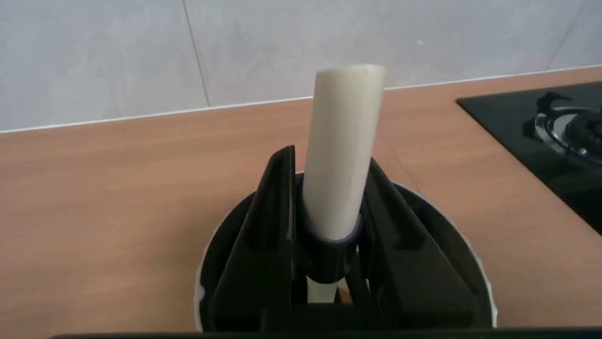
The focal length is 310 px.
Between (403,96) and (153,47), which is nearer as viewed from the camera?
(153,47)

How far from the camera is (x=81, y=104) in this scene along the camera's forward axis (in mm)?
595

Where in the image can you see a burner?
[574,127]

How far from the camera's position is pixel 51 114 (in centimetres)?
59.1

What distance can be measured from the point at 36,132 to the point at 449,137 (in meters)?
0.777

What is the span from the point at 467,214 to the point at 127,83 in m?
0.648

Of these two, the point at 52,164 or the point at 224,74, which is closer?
the point at 52,164

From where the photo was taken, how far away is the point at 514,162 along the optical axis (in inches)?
20.83

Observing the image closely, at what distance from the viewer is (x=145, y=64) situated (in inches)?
22.53

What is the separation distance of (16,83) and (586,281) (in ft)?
3.085

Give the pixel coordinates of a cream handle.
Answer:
(343, 141)

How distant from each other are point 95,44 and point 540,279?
2.528ft

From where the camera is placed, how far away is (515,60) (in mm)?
726

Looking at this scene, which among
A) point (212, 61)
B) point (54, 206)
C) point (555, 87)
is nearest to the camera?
point (54, 206)

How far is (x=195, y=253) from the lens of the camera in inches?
14.82

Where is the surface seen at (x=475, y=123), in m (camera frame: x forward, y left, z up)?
(0.612, -0.358, 0.102)

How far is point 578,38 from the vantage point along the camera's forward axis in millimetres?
719

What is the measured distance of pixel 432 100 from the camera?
681mm

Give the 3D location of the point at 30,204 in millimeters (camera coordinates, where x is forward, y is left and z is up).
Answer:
(427, 387, -45)
